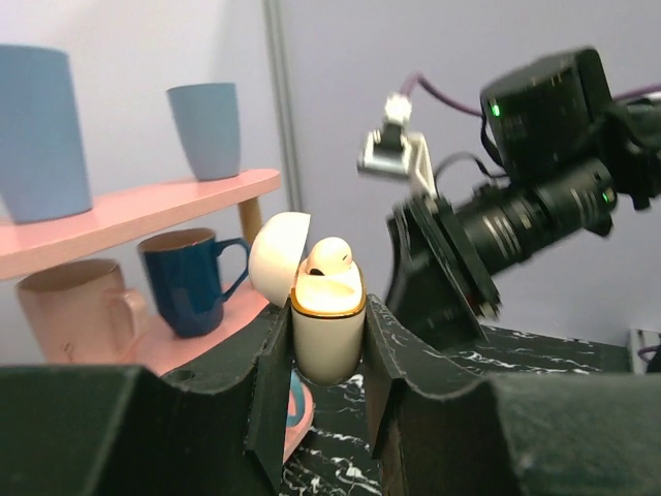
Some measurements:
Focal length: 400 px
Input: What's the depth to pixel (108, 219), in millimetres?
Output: 311
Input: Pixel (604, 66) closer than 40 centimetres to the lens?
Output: no
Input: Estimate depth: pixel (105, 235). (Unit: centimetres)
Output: 28.2
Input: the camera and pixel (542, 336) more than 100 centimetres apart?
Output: no
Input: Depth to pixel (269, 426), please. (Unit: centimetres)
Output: 8.2
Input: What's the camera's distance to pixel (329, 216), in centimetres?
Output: 100.2
